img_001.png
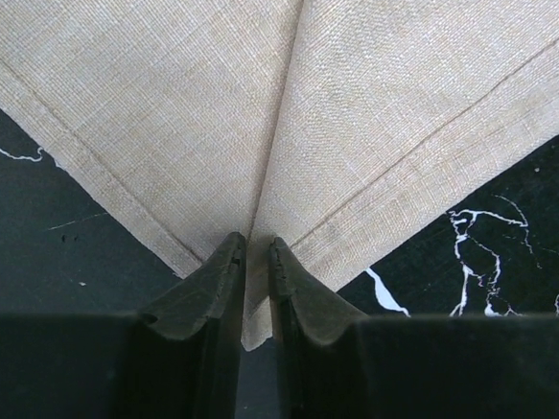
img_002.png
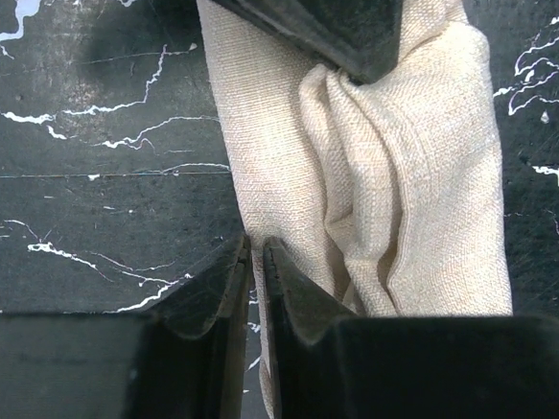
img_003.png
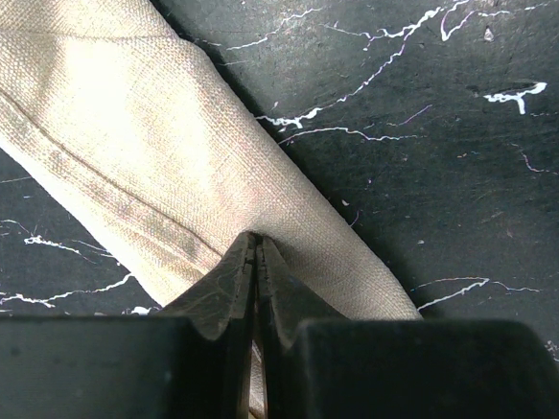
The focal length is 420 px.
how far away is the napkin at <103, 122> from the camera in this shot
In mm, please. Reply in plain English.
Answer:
It's 138 mm away.
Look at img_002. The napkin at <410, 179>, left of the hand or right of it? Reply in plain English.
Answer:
Right, judging by the image.
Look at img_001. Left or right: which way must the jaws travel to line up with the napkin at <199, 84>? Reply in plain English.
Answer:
Left!
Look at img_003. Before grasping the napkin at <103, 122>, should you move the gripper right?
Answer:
No.
